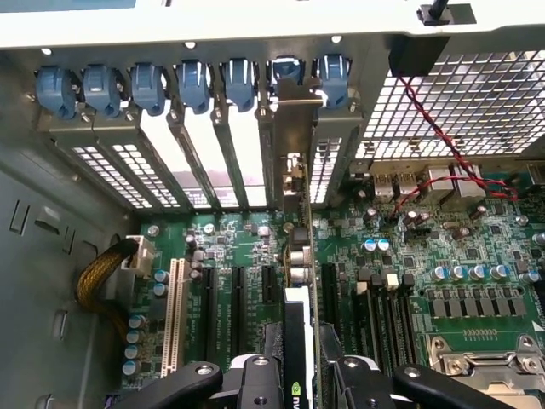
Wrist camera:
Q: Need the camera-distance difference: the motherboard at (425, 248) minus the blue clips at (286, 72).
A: It's 0.094 meters farther away.
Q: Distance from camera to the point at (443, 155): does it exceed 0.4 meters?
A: No.
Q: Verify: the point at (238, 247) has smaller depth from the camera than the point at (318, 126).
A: No.
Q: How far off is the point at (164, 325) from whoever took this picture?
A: Close to 0.224 meters.
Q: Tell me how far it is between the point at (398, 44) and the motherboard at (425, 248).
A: Somewhere around 0.157 meters.
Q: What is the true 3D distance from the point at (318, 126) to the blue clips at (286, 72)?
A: Best guess: 0.028 meters.
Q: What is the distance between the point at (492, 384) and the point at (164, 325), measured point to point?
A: Around 0.209 meters.
